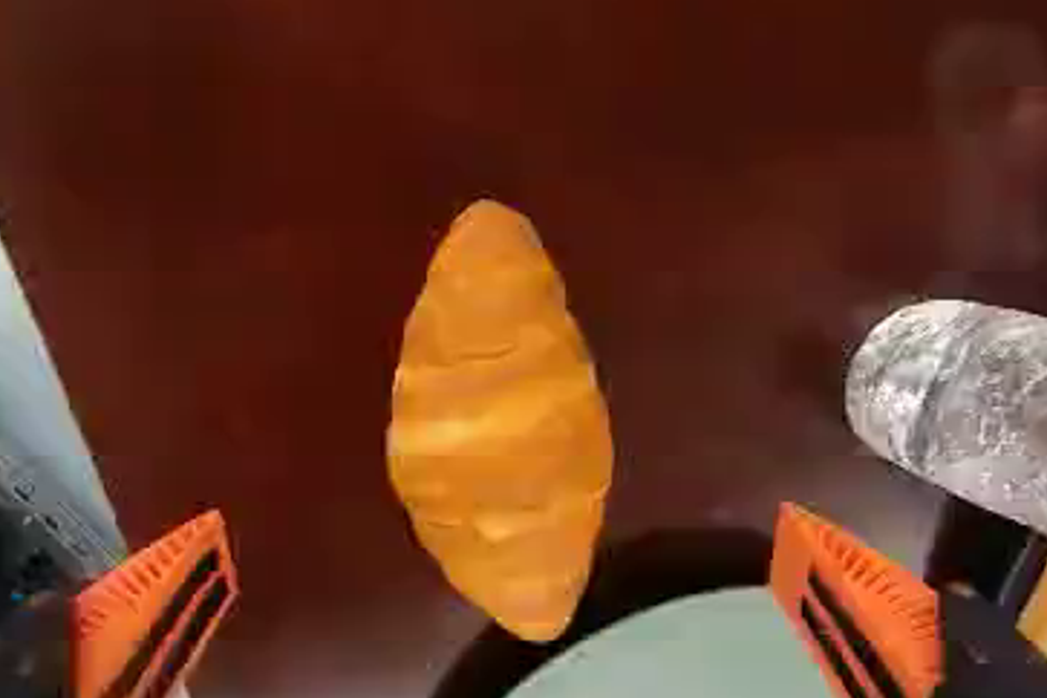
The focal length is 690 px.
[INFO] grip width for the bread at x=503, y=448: 64 mm
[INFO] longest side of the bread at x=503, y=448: 130 mm
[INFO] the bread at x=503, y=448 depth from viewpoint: 194 mm
